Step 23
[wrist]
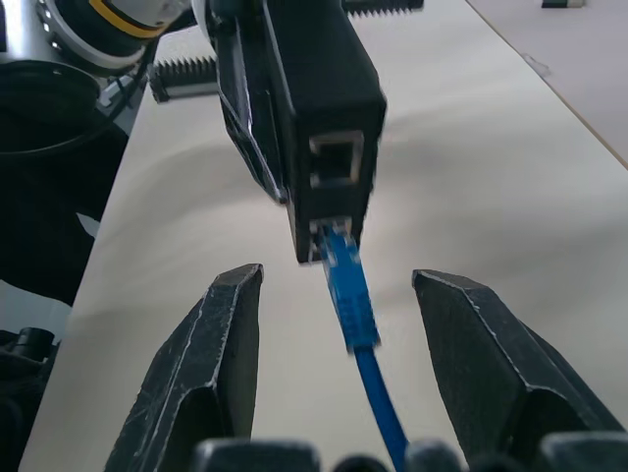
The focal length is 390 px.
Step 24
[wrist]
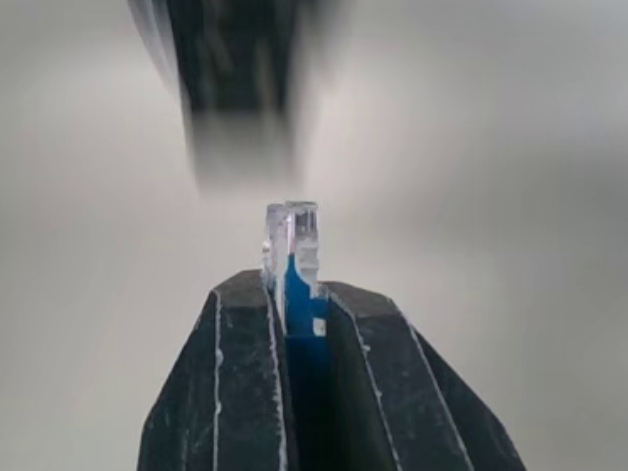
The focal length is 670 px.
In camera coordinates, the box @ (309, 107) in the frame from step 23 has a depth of 79 mm.
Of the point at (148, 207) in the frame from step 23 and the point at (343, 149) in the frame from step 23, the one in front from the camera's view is the point at (343, 149) in the frame from step 23.
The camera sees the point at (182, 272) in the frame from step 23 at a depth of 269 mm.
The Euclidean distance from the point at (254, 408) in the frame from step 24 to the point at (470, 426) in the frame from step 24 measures 21 mm.
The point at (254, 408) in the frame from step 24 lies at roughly 64 mm from the camera.
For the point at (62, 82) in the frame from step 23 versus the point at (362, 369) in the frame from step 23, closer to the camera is the point at (362, 369) in the frame from step 23.
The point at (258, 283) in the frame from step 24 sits 89 mm from the camera.
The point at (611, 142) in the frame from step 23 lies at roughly 246 mm from the camera.
